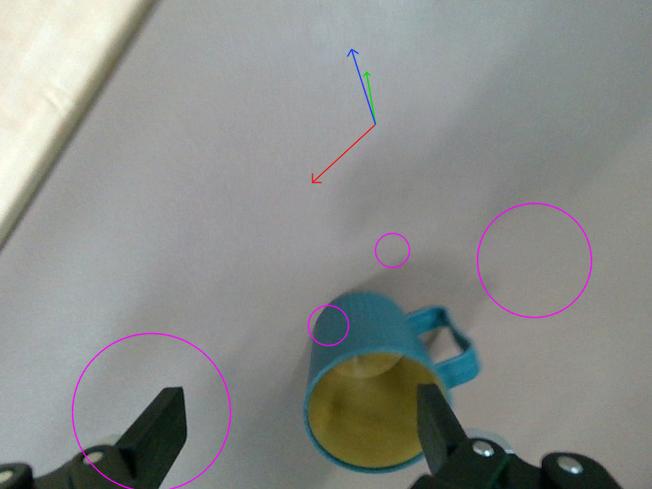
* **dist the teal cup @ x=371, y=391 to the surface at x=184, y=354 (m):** 0.145
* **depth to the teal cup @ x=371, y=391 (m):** 0.277
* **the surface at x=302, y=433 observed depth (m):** 0.317
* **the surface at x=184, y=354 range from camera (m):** 0.303
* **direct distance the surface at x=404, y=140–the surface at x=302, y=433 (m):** 0.240
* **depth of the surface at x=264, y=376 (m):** 0.308
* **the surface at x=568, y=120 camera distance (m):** 0.264
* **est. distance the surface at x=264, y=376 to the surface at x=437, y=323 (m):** 0.139
